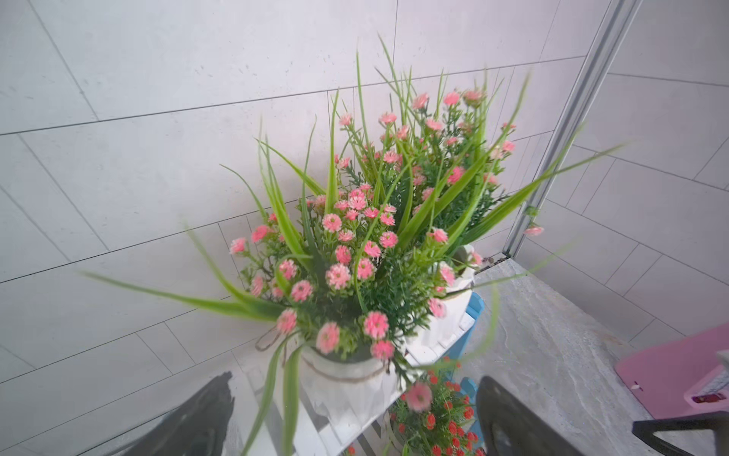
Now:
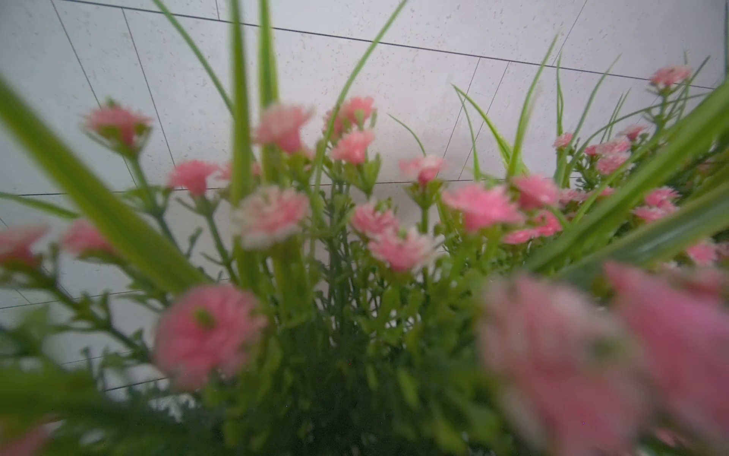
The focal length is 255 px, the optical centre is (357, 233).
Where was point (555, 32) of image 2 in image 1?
[382, 55]
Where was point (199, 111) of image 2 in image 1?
[105, 186]
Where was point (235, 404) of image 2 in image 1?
moved
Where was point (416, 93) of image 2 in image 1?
[288, 125]
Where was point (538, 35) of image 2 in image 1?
[369, 60]
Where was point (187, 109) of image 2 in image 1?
[94, 187]
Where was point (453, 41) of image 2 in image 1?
[301, 81]
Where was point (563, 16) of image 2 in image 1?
[383, 43]
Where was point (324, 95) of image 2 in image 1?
[209, 147]
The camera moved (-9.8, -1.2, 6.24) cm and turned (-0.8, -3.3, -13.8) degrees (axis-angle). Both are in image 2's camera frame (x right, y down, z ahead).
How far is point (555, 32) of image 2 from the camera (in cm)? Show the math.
In image 1: (382, 55)
Lens distortion: small, but non-square pixels can throw off triangulation
Depth ≈ 25.7 cm
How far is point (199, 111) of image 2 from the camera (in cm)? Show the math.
In image 1: (105, 186)
Lens distortion: small
With the camera's turn undone = (105, 186) rotated by (0.8, 3.3, 13.8) degrees = (149, 130)
Disparity in x = 149 − 199 = -50 px
Pixels from centre = 149 − 357 = -208 px
Depth = (focal length × move right − pixels from centre × move ahead) / disparity = (255 × (-9.8) − (-208) × 6.24) / (-50) = (-2499 − (-1297.92)) / (-50) = -1201.08 / (-50) = 24.0 cm
